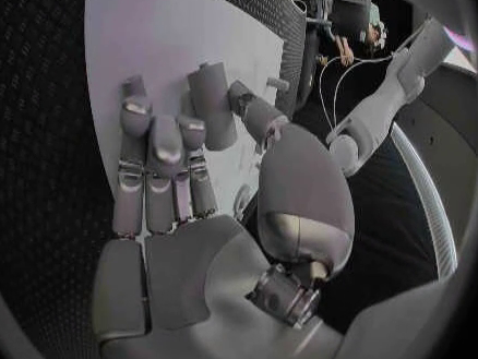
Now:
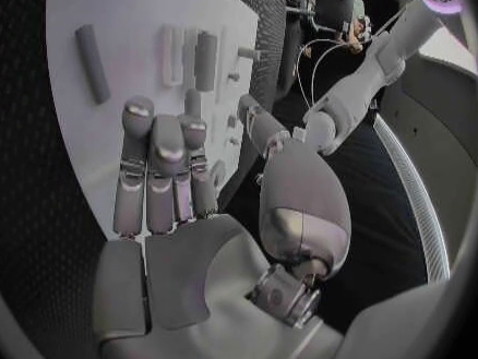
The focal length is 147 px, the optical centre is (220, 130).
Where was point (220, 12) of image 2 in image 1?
[251, 42]
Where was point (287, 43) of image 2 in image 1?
[305, 54]
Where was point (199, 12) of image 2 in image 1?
[232, 46]
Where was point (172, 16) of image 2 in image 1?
[208, 55]
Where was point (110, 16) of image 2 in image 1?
[146, 63]
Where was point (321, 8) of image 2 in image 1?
[337, 16]
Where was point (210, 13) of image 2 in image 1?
[241, 45]
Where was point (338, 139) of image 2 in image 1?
[361, 160]
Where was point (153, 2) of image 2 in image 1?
[189, 42]
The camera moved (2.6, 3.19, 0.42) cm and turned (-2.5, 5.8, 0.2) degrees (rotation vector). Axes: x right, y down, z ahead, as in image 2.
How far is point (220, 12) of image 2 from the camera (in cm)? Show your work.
Match in image 1: (251, 42)
Lens distortion: too large to triangulate
Depth by eye ≈ 21.0 cm
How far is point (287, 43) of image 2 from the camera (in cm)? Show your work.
Match in image 1: (305, 54)
Lens distortion: too large to triangulate
Depth by eye ≈ 117.7 cm
